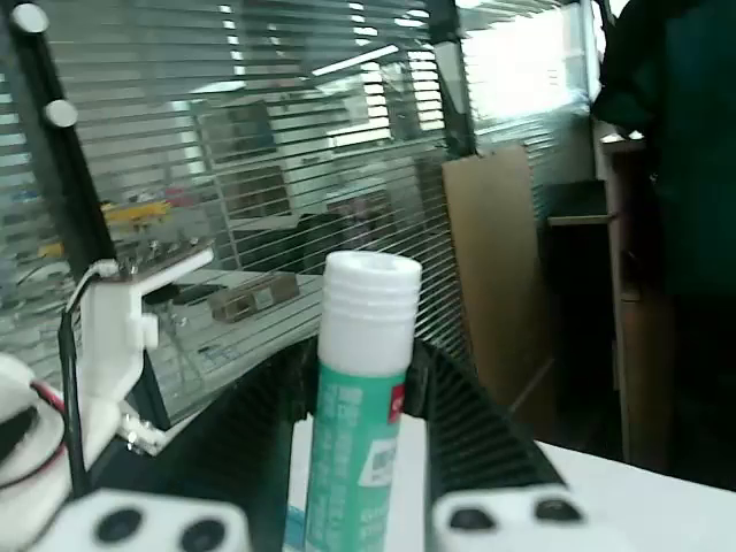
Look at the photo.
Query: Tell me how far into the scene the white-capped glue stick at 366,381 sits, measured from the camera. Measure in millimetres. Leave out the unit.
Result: 117
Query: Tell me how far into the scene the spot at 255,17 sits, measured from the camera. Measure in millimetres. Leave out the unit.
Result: 890
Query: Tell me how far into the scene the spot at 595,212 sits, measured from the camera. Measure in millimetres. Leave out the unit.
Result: 1581
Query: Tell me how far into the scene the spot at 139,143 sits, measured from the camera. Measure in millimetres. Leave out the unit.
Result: 740
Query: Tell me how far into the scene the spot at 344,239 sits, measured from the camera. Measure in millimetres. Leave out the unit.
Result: 1041
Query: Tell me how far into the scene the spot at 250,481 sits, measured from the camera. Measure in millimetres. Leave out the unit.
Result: 85
